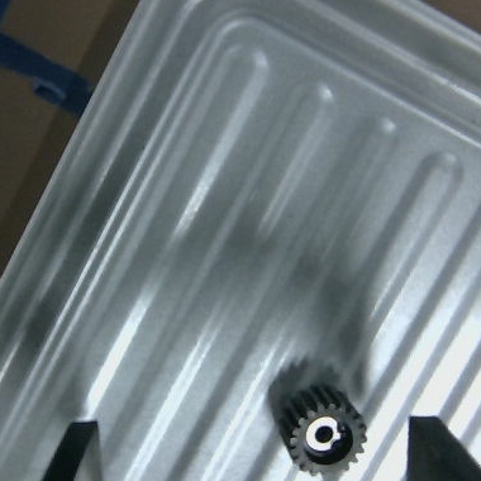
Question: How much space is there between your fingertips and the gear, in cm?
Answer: 2 cm

